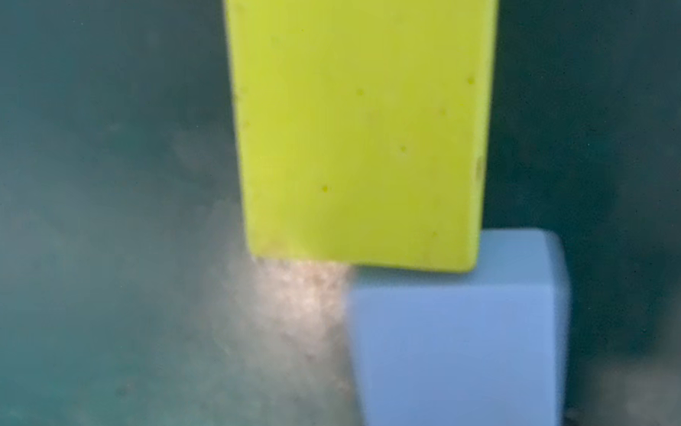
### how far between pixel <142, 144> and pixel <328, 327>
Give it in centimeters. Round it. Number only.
4

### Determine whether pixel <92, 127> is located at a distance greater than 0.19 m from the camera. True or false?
false

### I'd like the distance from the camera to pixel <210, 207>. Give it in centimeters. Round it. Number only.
9

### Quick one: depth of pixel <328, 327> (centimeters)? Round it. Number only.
9

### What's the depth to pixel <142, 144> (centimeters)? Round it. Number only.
9

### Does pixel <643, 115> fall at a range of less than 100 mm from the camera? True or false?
true

